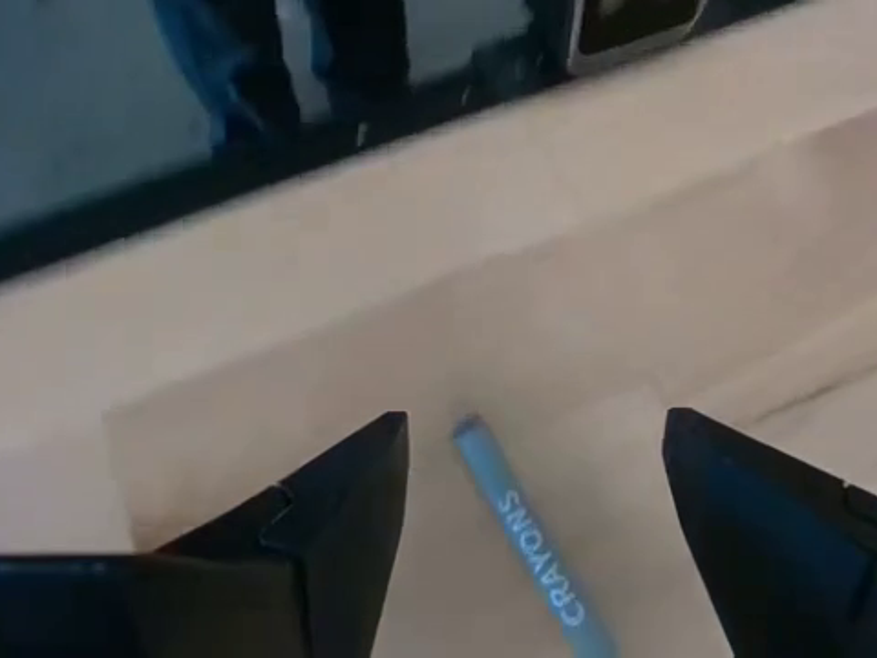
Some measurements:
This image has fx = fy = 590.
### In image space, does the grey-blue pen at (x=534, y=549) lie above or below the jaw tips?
below

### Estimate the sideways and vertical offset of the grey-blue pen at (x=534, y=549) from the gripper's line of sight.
0.1 inches right, then 1.5 inches down

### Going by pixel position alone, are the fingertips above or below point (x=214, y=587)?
above

